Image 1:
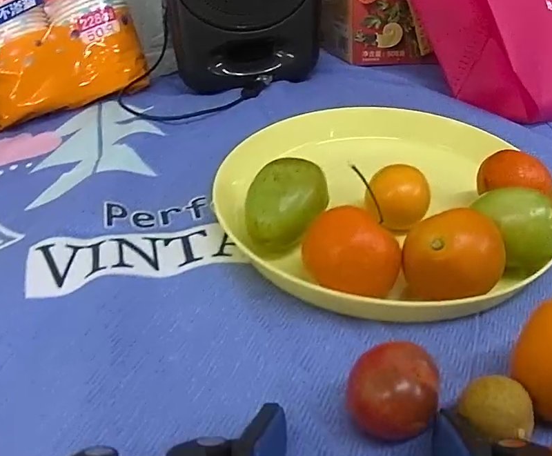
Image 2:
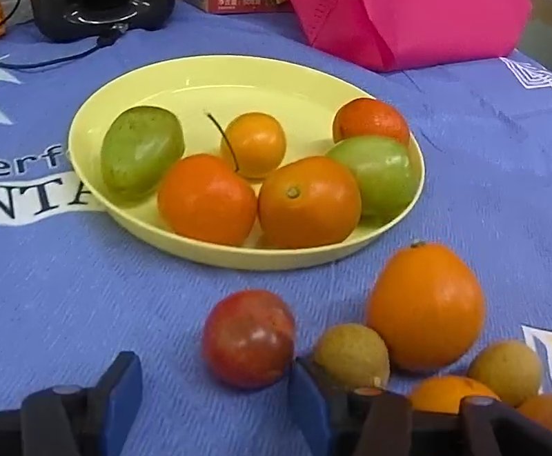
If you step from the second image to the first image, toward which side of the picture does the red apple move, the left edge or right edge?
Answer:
Right edge
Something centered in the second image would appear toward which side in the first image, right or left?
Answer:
Right
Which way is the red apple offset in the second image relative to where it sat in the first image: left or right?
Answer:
Left
